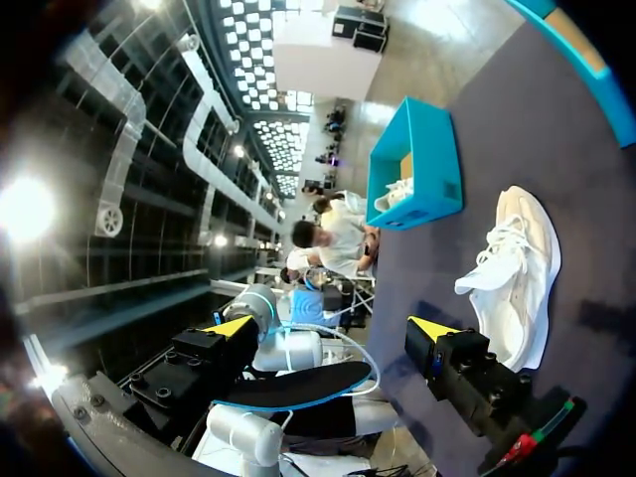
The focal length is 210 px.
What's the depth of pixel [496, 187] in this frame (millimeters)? 307 millimeters
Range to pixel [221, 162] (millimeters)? 6008 millimeters
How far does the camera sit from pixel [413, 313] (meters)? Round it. 0.59 meters
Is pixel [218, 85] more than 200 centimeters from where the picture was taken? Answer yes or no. Yes
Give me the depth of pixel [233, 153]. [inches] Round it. 255 inches
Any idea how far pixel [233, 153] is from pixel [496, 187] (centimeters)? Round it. 798 centimeters
